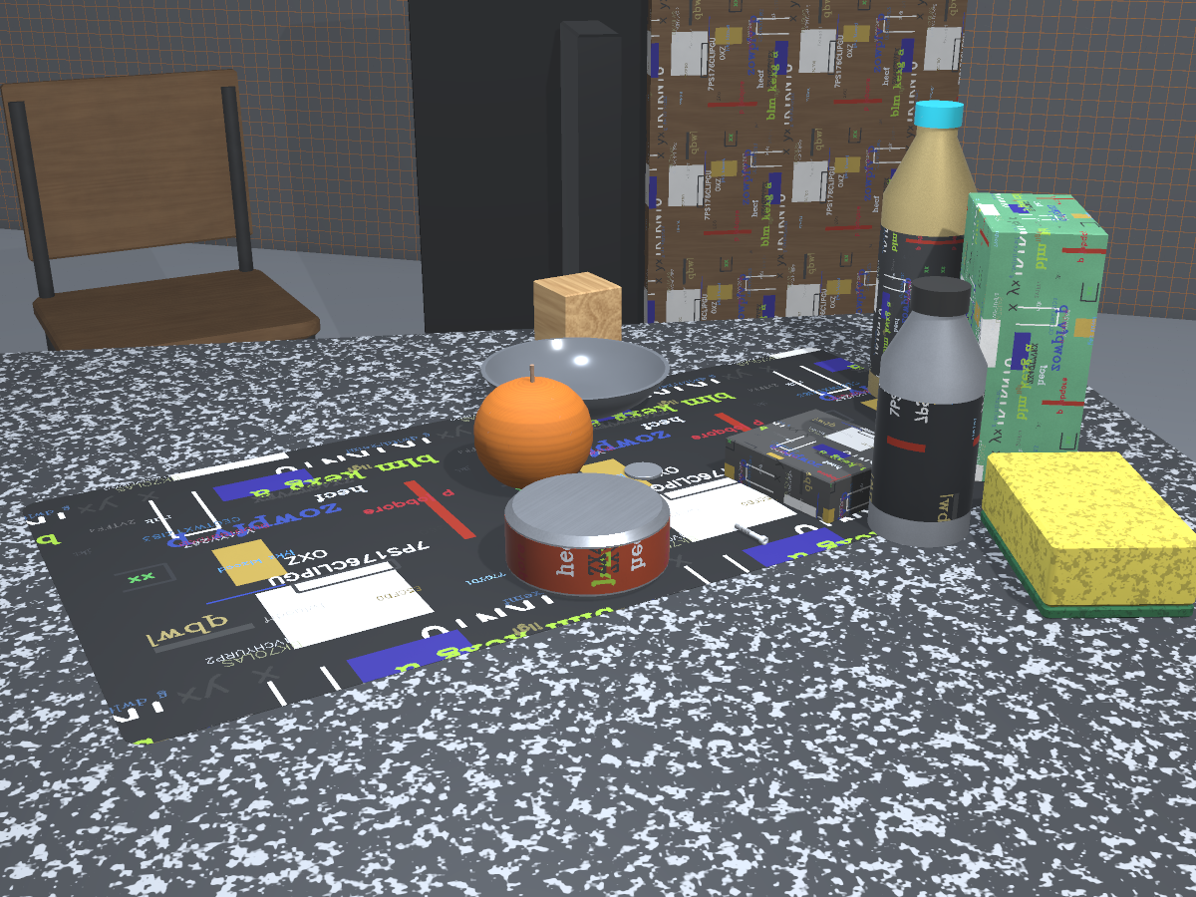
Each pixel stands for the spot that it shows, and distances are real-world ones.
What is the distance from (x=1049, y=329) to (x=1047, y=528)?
156mm

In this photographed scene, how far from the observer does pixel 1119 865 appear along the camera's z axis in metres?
0.502

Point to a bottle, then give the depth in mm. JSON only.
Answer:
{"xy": [928, 421], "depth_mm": 710}

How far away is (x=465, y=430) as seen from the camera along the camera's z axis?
89.3 cm

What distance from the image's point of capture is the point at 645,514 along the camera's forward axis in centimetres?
69.4

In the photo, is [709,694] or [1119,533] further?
[1119,533]

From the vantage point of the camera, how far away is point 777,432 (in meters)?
0.821

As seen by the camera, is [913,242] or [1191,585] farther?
[913,242]

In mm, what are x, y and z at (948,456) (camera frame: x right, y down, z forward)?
(182, 4, 718)

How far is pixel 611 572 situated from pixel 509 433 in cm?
12.9

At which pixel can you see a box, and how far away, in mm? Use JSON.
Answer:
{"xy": [1032, 316], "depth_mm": 774}

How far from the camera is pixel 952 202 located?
34.61 inches

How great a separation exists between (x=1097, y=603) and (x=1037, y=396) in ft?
0.543

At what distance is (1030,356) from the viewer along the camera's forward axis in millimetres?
783

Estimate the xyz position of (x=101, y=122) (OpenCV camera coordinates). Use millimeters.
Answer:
(-914, -601, 2538)

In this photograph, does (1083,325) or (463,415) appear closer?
(1083,325)

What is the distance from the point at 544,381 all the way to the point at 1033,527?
0.921 feet

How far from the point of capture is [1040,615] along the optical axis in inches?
26.41

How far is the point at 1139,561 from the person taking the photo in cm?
65.6
